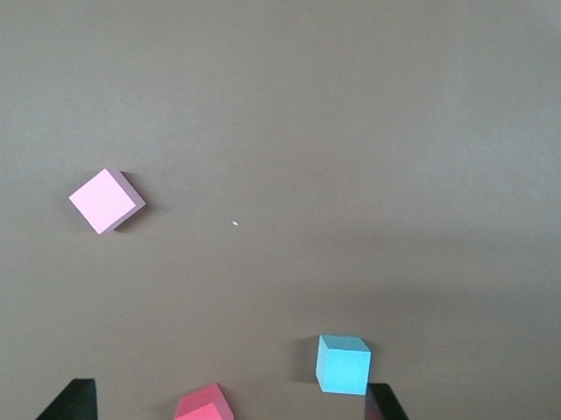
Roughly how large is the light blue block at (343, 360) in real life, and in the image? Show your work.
Physical size ≈ 7.5 cm
Edge pixels: (341, 392), (345, 337)
Size in pixels = √((345 - 341)² + (392 - 337)²) = 55 px
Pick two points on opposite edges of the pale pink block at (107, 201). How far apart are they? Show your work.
Physical size ≈ 6.4 cm
Edge pixels: (91, 180), (123, 220)
Size in pixels = √((123 - 91)² + (220 - 180)²) = 51 px
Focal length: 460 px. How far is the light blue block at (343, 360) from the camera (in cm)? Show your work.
Distance from the camera = focal length · physical size / size in pixels = 460 · 7.5 / 55 = 62.7 cm
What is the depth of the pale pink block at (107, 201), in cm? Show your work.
Distance from the camera = focal length · physical size / size in pixels = 460 · 6.4 / 51 = 57.7 cm
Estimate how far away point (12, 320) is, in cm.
64.8
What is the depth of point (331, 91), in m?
0.627
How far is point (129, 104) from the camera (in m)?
0.621
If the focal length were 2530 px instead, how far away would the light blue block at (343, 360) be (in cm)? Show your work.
Distance from the camera = focal length · physical size / size in pixels = 2530 · 7.5 / 55 = 345.0 cm
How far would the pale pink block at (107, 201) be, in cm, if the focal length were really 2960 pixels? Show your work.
Distance from the camera = focal length · physical size / size in pixels = 2960 · 6.4 / 51 = 371.5 cm
